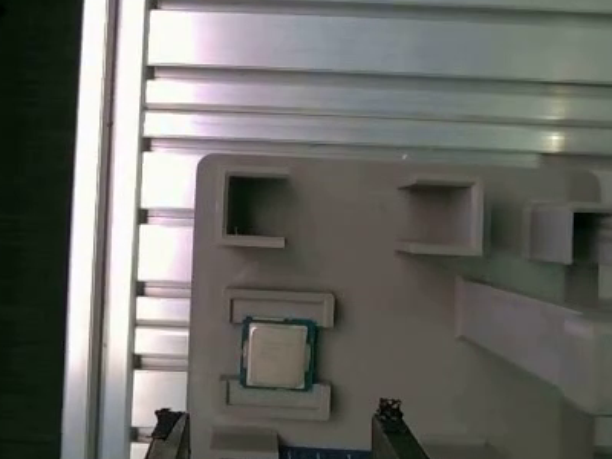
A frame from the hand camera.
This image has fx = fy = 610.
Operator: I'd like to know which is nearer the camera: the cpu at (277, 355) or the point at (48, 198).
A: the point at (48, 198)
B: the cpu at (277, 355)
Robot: B
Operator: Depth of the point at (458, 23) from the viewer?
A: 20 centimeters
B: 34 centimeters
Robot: B
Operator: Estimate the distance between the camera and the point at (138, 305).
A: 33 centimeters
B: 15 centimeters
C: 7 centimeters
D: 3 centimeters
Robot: A
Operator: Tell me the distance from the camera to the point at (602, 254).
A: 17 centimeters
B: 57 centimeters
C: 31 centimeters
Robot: C
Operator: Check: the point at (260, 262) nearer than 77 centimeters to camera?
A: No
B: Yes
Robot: B
